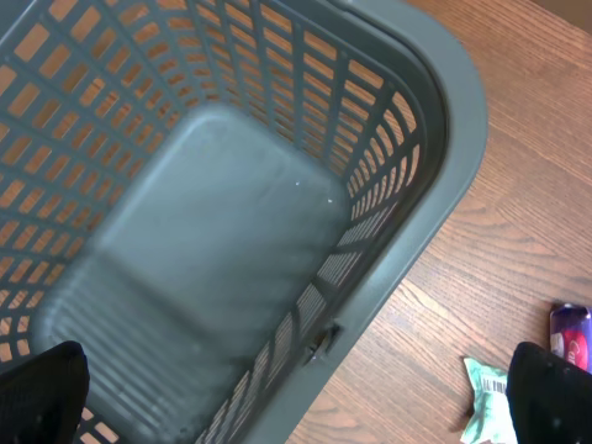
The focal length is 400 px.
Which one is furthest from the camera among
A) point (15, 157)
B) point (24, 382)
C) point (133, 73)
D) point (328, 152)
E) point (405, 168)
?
point (328, 152)

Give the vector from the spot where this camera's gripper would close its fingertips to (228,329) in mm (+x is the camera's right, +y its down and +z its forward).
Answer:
(-73, 86, 348)

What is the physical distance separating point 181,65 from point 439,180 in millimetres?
296

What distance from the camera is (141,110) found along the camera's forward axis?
395 millimetres

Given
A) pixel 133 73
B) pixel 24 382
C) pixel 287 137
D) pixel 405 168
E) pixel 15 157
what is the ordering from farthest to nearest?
1. pixel 287 137
2. pixel 133 73
3. pixel 15 157
4. pixel 405 168
5. pixel 24 382

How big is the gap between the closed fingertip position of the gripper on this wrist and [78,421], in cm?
4.6

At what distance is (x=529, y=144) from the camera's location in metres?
0.474

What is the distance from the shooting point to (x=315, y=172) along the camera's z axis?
0.460m

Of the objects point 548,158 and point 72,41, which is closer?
point 72,41

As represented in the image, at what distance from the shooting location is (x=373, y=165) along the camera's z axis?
356 mm

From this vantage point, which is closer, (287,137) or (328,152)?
(328,152)

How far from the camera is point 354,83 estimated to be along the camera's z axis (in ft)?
0.875

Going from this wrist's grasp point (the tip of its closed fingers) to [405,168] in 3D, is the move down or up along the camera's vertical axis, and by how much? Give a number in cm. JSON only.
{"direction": "up", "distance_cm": 7.0}

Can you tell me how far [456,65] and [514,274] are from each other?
1.083 ft

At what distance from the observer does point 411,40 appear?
8.25 inches

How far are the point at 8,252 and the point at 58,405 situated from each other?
35.0 cm

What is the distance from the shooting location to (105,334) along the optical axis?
17.68 inches

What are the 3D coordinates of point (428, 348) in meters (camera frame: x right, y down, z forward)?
(0.148, 0.142, 0.449)

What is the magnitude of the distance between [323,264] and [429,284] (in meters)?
0.130

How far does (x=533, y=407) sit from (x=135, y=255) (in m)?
0.450

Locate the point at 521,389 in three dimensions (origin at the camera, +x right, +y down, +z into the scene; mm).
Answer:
(43, 32, 77)

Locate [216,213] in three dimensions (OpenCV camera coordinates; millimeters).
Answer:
(-92, -9, 463)

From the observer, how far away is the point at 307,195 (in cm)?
45.9

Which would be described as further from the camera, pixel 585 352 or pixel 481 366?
pixel 481 366

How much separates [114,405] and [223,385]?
0.409ft

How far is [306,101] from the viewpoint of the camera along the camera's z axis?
33.7cm

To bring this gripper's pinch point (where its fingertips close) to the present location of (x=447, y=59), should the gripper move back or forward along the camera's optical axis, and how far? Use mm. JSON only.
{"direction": "forward", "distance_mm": 111}
